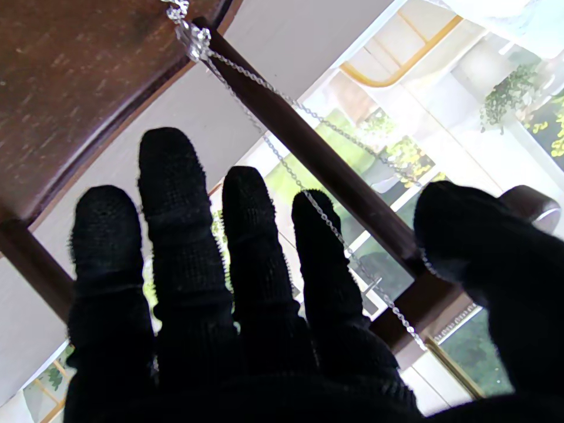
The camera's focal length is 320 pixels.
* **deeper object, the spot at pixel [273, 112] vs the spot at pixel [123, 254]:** spot at pixel [273, 112]
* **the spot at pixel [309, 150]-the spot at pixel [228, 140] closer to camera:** spot at pixel [309, 150]
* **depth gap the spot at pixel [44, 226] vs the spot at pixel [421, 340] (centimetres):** 6.8
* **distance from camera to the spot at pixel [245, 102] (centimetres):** 14.9
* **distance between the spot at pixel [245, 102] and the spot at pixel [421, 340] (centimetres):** 12.7
